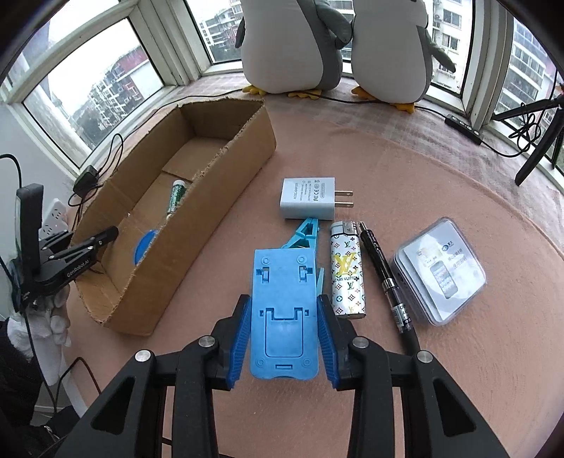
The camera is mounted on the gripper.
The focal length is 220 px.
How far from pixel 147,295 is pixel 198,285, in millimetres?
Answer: 52
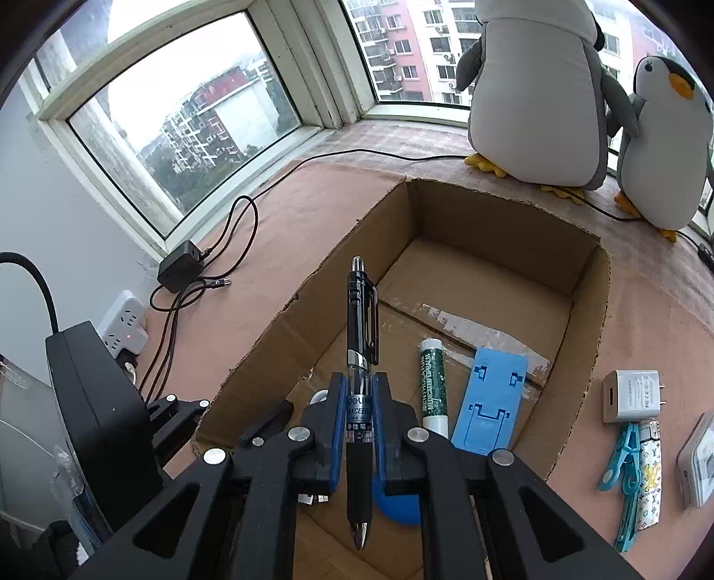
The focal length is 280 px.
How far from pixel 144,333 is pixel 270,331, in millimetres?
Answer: 285
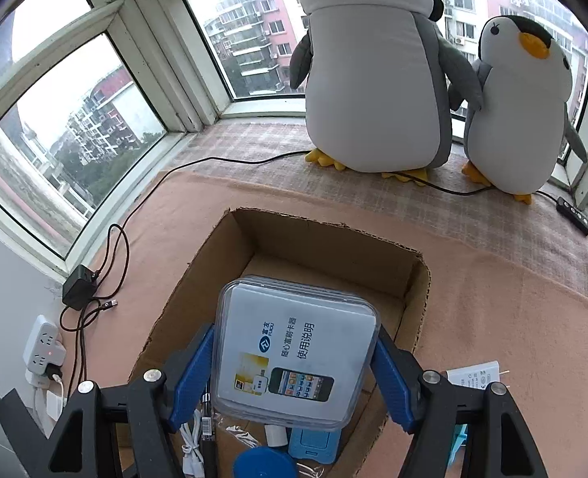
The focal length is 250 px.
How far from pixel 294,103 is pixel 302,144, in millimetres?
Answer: 114
